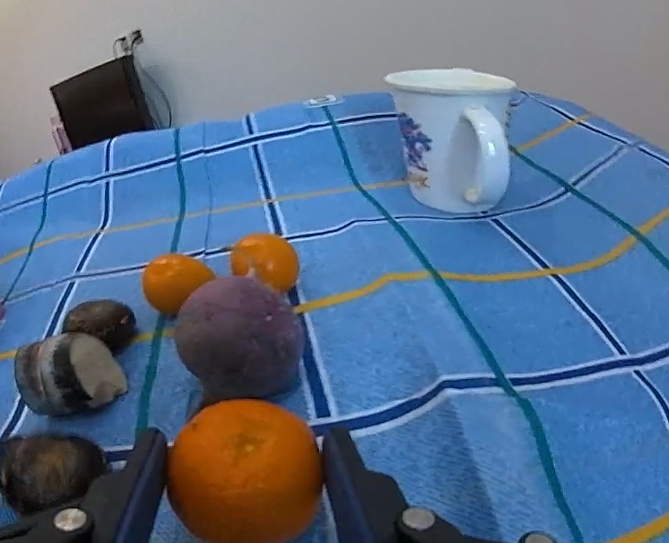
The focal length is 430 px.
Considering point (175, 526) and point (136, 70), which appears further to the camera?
point (136, 70)

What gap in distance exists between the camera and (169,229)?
320 mm

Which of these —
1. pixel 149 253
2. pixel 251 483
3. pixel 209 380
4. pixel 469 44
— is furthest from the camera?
pixel 469 44

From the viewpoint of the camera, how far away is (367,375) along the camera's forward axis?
6.78 inches

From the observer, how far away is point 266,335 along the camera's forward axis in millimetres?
151

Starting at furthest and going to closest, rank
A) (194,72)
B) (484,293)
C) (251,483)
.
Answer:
(194,72) → (484,293) → (251,483)

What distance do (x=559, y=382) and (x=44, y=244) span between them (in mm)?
409

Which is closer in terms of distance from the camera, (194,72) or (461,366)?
(461,366)

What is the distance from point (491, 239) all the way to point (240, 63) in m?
1.472

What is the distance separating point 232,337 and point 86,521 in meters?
0.092

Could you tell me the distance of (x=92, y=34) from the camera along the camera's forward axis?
1677mm

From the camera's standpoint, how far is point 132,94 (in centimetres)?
159.5

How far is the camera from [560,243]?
254mm

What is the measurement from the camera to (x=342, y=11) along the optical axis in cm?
117.2

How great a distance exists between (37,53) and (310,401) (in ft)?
9.631

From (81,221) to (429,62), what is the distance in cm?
111.8

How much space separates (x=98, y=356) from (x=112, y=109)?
1.958 meters

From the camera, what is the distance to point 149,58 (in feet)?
5.318

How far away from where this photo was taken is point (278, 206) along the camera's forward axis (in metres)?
0.338

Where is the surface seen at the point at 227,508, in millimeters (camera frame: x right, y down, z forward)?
(-25, 58, 91)

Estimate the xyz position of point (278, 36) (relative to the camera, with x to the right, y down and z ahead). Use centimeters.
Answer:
(-14.9, -82.8, 131.7)

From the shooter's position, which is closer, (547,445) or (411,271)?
(547,445)

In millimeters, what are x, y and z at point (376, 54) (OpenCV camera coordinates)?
(163, -681, 1211)
